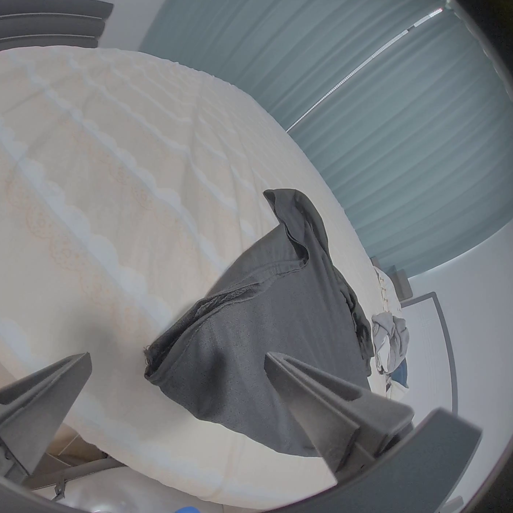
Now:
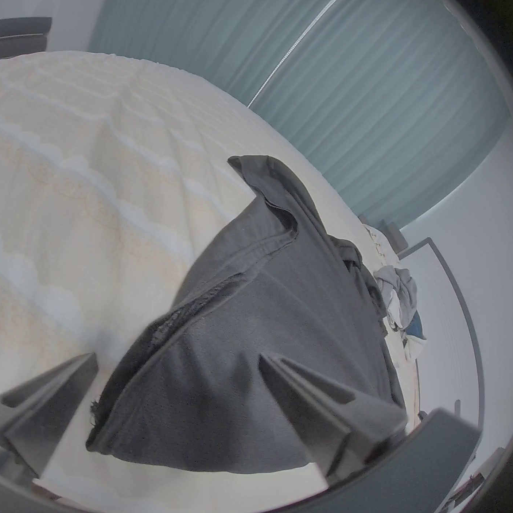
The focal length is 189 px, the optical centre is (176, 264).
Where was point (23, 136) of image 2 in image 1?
[121, 152]
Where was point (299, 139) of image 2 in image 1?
[329, 170]
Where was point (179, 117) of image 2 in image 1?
[235, 150]
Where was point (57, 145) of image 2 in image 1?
[151, 171]
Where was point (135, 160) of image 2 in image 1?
[206, 196]
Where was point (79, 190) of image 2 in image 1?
[172, 220]
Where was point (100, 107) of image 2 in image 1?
[177, 132]
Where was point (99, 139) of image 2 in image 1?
[181, 172]
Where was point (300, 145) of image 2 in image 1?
[329, 177]
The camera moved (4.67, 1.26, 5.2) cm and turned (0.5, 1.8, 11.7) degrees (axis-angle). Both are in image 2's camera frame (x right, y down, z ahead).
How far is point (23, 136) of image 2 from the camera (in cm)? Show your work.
Same point in image 1: (121, 152)
Lens distortion: too large to triangulate
Estimated depth ≈ 10.9 cm
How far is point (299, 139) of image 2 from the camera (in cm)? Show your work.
Same point in image 1: (329, 170)
Lens distortion: too large to triangulate
Estimated depth ≈ 109.4 cm
